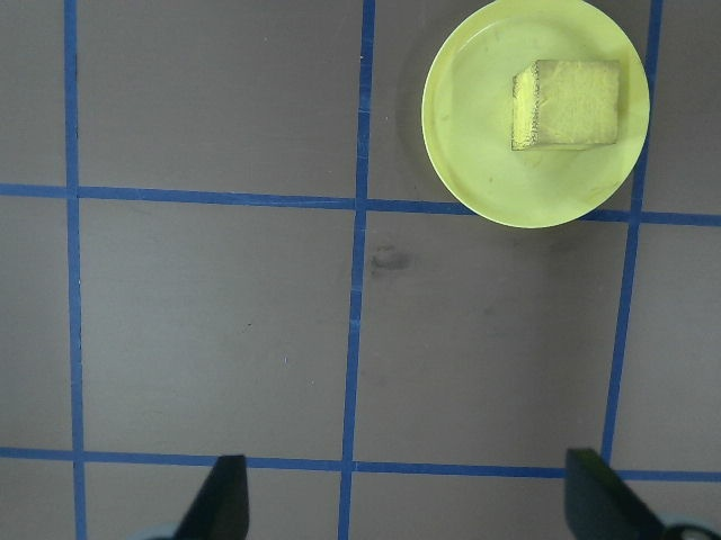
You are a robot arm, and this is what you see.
Q: Turning the camera which way, left or right, would succeed in moving the yellow plate seen at 530,188 toward the centre of the frame?
A: right
Q: Suppose the image were accidentally flipped left-to-right. On which side of centre would the yellow plate seen at 530,188 then be, left or right?
A: left
